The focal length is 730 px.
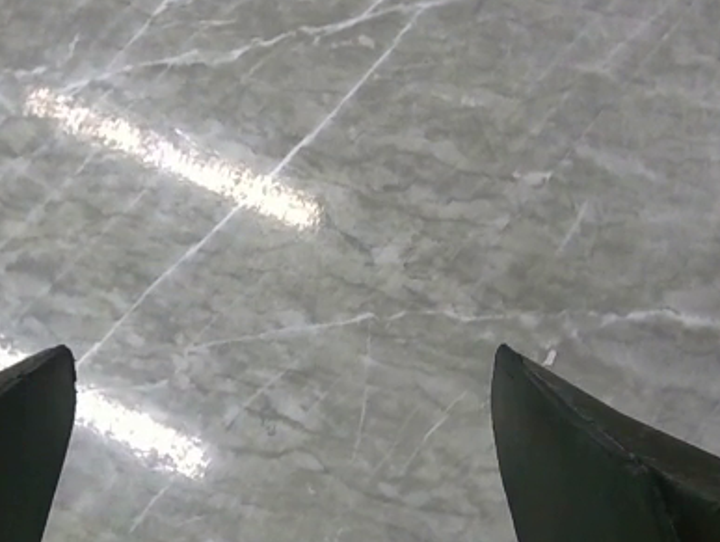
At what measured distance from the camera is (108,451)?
0.354 m

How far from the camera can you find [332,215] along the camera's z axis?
356 millimetres

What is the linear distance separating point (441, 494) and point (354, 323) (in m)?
0.088

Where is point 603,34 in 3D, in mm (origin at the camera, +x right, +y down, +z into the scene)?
(114, -111, 354)

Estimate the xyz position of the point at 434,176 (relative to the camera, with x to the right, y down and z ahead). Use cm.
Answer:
(3.5, -4.5, 35.4)

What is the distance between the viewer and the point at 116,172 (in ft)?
1.205

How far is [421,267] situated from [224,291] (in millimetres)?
97

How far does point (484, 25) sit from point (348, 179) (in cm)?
9.9

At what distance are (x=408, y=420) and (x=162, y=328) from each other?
5.03 inches

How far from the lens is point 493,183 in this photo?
0.351 m

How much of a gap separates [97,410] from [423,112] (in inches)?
8.57

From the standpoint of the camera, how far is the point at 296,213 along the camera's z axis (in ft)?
1.173

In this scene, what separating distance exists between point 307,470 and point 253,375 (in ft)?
0.170

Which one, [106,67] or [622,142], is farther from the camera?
[106,67]

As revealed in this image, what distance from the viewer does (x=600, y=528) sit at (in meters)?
0.096

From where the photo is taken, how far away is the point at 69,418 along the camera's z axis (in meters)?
0.144

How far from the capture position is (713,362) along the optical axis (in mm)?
335

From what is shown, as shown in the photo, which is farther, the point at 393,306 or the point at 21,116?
the point at 21,116

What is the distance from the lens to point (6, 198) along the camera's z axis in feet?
1.218

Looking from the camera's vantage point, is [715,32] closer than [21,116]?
Yes

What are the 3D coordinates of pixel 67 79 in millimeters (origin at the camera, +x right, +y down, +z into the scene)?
(-154, -101, 375)
